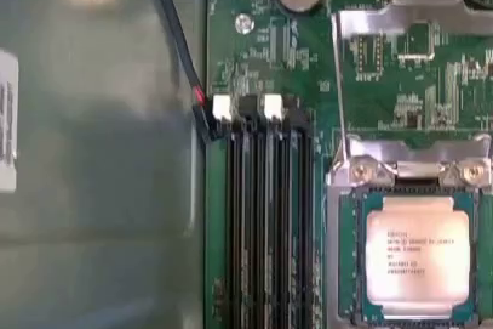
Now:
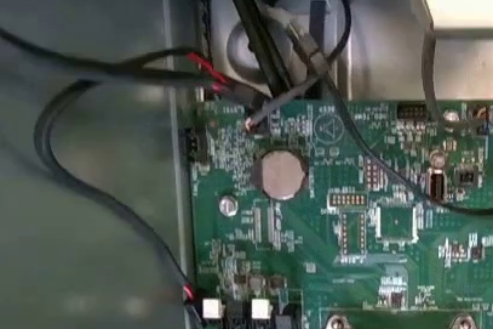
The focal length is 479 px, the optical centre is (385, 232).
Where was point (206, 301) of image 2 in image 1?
[217, 98]
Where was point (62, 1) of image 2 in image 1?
out of view
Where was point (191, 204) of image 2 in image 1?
[207, 23]
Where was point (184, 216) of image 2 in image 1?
[199, 30]
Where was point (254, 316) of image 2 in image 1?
[267, 112]
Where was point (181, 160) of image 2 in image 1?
out of view
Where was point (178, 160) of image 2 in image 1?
out of view
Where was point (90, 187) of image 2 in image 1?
out of view
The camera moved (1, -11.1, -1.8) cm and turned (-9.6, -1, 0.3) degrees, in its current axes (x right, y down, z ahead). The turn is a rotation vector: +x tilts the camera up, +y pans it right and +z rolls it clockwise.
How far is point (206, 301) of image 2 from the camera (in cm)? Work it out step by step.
Same point in image 1: (217, 98)
Lens distortion: small
Corrected for the turn = (217, 98) rotated by (9.6, 1, -0.3) degrees = (215, 8)
Shift in y = 8 - 301 = -293 px
Pixels from centre = 8 - 232 = -224 px
Depth = (focal length × move down - pixels from centre × move ahead) / shift = (479 × (-11.1) - (-224) × (-1.8)) / (-293) = (-5316.9 - 403.2) / (-293) = -5720.1 / (-293) = 19.5 cm
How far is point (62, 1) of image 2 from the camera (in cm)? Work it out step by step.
Same point in image 1: out of view, so can't triangulate
Depth ≈ 13.3 cm
